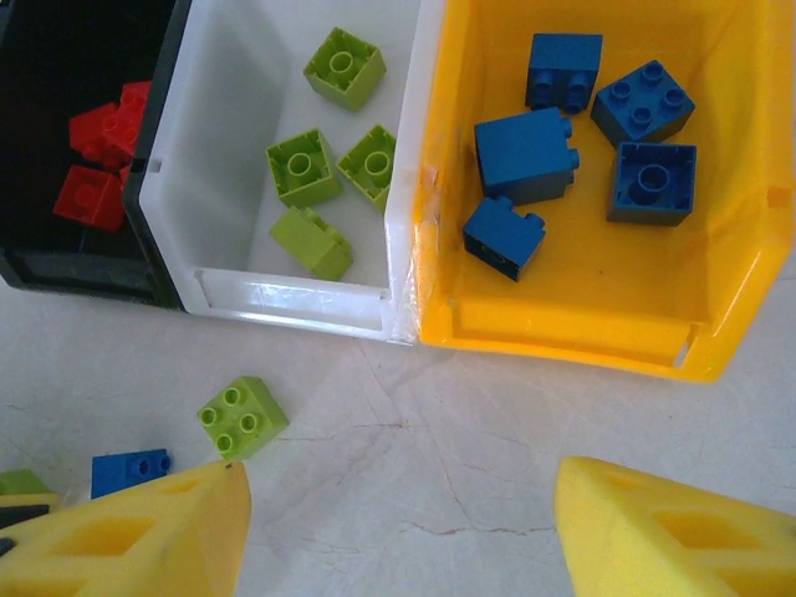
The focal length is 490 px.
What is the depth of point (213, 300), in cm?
23.9
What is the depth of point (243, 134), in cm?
26.1
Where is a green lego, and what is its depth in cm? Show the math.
Pixel: (346, 67)
Edges: (317, 49), (375, 88)
Apparent span = sqrt((375 - 317)^2 + (88 - 49)^2) = 70 px
True span ≈ 3.8 cm
Distance from the camera = focal length * true span / apparent span = 490 * 3.8 / 70 = 26.6 cm
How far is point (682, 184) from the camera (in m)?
0.21
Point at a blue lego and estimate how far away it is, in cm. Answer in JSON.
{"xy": [644, 106], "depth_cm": 22.2}
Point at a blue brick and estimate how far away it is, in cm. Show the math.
Pixel: (565, 59)
Edges: (528, 67), (596, 76)
Apparent span = sqrt((596 - 528)^2 + (76 - 67)^2) = 69 px
True span ≈ 3.2 cm
Distance from the camera = focal length * true span / apparent span = 490 * 3.2 / 69 = 22.7 cm
